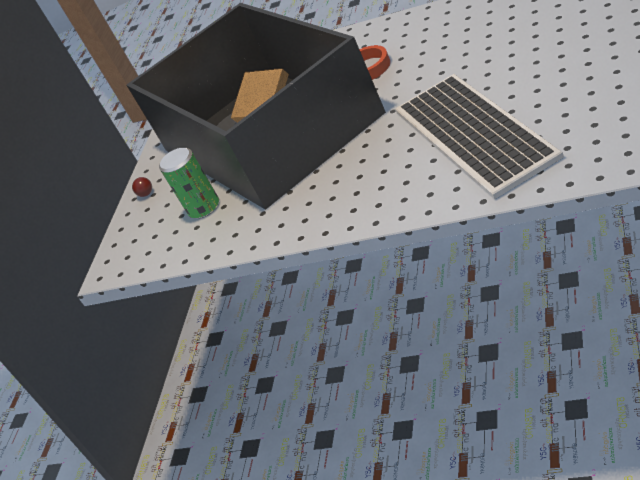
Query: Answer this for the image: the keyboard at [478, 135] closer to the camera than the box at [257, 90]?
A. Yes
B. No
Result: A.
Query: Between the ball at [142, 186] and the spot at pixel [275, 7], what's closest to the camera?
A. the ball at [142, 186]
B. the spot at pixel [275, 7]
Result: A.
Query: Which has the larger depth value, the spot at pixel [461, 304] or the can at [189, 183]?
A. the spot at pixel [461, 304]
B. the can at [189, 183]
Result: A.
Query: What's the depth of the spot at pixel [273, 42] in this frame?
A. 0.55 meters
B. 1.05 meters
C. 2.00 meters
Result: C.
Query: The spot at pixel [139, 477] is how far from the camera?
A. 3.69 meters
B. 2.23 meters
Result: B.
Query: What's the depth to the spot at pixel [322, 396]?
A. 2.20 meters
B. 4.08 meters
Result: A.
